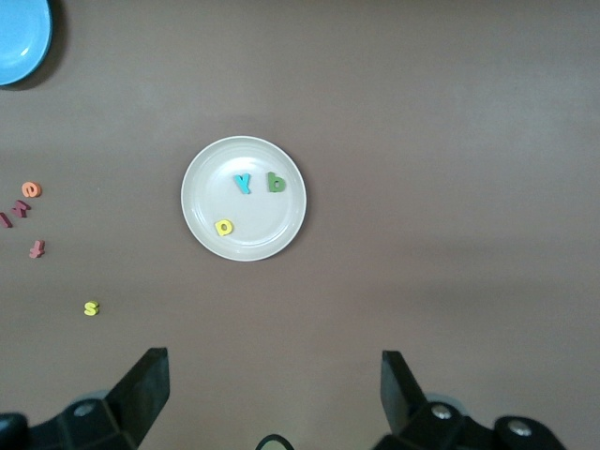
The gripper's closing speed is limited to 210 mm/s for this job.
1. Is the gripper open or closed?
Open
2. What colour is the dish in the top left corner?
Blue
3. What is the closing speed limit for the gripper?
210 mm/s
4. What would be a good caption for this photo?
A robot gripper faces a table with a pale plate and small colourful letters.
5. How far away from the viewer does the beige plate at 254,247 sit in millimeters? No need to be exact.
~601 millimetres
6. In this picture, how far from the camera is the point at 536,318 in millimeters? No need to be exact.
~620 millimetres
